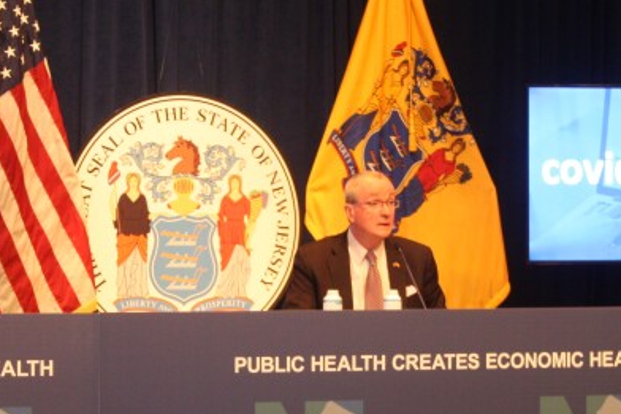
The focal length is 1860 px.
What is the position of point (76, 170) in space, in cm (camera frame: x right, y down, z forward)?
(-95, -15, 762)

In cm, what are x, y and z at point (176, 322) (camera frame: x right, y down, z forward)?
(-44, 38, 612)

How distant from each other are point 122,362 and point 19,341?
0.34 meters

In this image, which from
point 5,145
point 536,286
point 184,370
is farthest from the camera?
point 536,286

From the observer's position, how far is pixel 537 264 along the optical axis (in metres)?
8.30

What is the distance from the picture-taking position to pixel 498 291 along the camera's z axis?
27.2 ft

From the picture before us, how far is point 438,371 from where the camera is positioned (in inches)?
245

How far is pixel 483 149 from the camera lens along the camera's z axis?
862 cm

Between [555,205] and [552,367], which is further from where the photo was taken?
[555,205]

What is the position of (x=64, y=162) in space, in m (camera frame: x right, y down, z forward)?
(-0.97, -0.17, 7.42)

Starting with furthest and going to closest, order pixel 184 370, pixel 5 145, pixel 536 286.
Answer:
pixel 536 286, pixel 5 145, pixel 184 370

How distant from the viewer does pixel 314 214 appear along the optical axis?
26.6 ft

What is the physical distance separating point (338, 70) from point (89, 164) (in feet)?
4.52

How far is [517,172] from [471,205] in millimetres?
448

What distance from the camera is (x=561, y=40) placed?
28.8 ft

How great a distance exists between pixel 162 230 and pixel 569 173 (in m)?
1.84

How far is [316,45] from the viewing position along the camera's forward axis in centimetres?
847

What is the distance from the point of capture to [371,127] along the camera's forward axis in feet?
27.0

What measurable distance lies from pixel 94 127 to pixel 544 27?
2186 millimetres

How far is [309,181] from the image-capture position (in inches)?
320

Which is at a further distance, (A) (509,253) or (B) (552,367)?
(A) (509,253)

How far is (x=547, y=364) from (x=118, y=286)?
209 centimetres

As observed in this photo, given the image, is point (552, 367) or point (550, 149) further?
point (550, 149)
